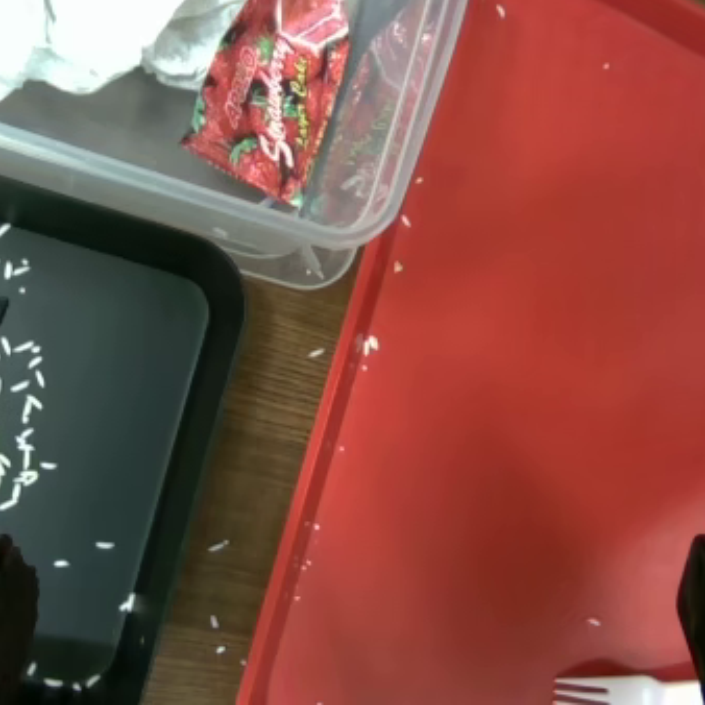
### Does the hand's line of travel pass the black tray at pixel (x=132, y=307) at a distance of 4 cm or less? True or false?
False.

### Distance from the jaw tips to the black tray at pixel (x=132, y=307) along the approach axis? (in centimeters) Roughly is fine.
17

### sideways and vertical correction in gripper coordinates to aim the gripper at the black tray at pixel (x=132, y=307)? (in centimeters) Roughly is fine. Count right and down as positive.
(-9, 4)

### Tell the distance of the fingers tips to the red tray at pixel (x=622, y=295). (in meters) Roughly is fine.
0.28

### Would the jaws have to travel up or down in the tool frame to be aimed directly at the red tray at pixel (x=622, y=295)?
down

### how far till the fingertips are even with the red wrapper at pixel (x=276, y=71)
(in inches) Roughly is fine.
9

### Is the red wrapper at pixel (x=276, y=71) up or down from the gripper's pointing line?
up

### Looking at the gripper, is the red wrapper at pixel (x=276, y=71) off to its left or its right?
left

